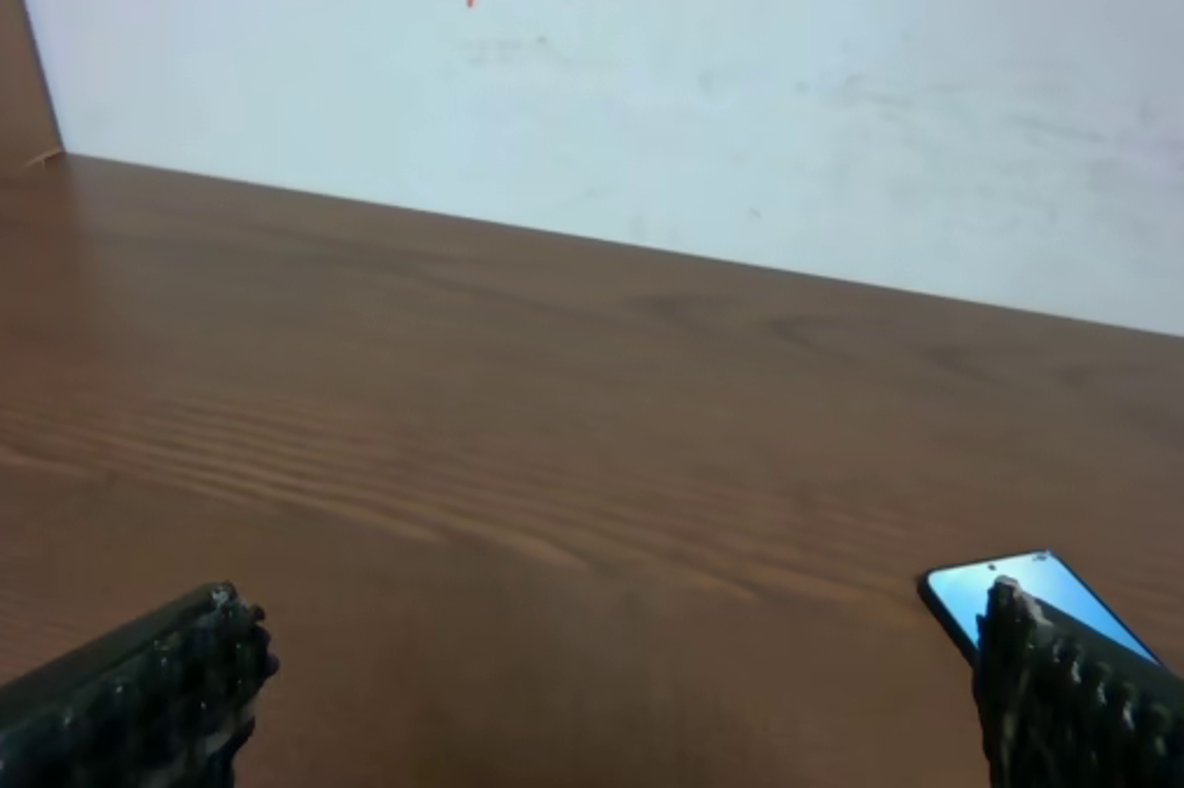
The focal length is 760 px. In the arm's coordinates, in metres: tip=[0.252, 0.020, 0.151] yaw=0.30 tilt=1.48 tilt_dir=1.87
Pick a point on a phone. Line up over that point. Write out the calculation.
Phone: pixel (958, 585)
Going straight down, the gripper lands: below the picture
Gap right in the picture: about 0.161 m
Gap up in the picture: about 0.167 m
Picture right, in the arm's axes = (cos(yaw), sin(yaw)) = (cos(0.30), sin(0.30)) = (0.955, 0.296)
Picture up, in the arm's axes = (-sin(yaw), cos(yaw)) = (-0.296, 0.955)
Move = gap right * picture right + gap up * picture up = 0.161 * (0.955, 0.296) + 0.167 * (-0.296, 0.955) = (0.104, 0.207) m
New position = tip + move = (0.252, 0.020) + (0.104, 0.207) = (0.356, 0.227) m
Distance to move = sqrt(0.104^2 + 0.207^2) = 0.232 m
Lined up before the move (within 0.02 m)? 0.232 >= 0.02, so no
